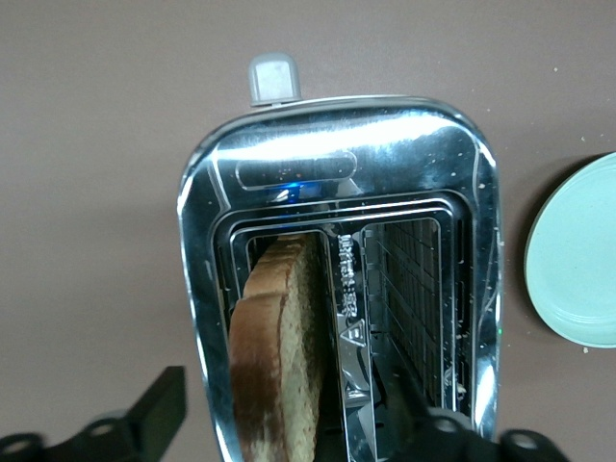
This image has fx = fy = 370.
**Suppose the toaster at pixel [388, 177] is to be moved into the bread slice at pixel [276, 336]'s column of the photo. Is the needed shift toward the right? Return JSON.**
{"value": "no"}

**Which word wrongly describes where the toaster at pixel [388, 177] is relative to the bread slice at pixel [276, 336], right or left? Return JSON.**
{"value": "left"}

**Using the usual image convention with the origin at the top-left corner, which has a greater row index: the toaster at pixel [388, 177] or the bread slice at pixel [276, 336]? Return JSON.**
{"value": "the bread slice"}

